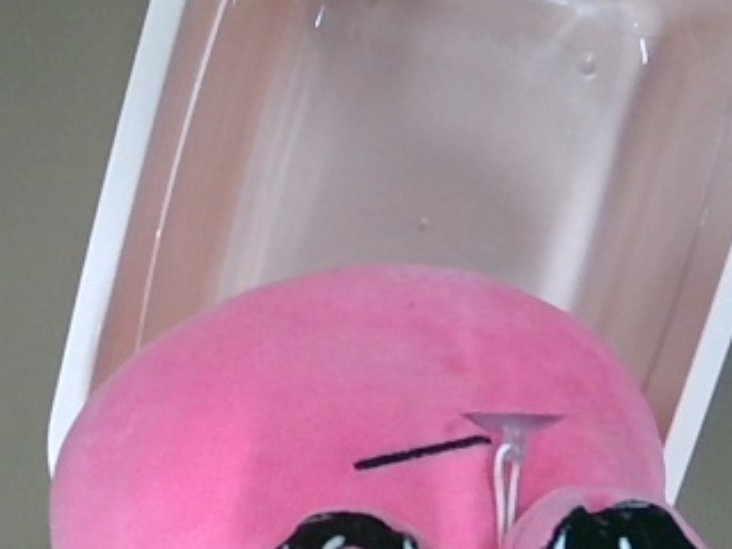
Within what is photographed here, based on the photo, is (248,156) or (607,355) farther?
(248,156)

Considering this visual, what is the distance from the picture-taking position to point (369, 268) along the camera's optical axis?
236mm

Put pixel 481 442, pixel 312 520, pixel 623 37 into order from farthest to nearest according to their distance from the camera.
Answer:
pixel 623 37, pixel 481 442, pixel 312 520

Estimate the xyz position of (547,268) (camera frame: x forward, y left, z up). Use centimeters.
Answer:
(45.4, -9.4, 0.3)

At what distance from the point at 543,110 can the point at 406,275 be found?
0.806 ft

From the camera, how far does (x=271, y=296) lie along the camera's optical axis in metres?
0.23

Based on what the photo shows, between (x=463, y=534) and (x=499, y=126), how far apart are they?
0.30 m

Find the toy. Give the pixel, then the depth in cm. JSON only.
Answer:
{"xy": [376, 454], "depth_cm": 19.8}

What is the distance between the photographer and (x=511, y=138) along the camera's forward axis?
0.45m

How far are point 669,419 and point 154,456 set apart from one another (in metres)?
0.20

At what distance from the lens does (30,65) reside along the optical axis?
1.506 ft

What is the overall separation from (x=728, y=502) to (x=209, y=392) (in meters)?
0.35

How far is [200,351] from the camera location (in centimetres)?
22.3

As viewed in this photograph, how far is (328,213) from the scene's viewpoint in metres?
0.46

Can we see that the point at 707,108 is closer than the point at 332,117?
Yes

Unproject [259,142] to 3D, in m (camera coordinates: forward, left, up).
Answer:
(0.449, 0.052, 0.064)

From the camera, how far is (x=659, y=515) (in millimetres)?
177

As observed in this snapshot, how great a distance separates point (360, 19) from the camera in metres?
0.45
